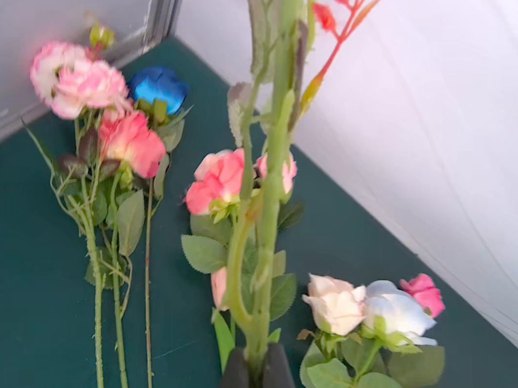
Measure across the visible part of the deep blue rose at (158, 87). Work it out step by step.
Actual span ≈ 4.6 cm
Edges: (152, 103), (166, 68)
Apparent span = √((166 - 152)² + (103 - 68)²) = 38 px
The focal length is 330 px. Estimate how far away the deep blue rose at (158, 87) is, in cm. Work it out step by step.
Distance = focal length × actual span / apparent span = 330 × 4.6 / 38 = 39.9 cm
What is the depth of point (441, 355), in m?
0.372
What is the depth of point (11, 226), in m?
0.303
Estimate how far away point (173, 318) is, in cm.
32.1
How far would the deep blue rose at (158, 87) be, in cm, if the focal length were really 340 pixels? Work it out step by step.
Distance = focal length × actual span / apparent span = 340 × 4.6 / 38 = 41.2 cm
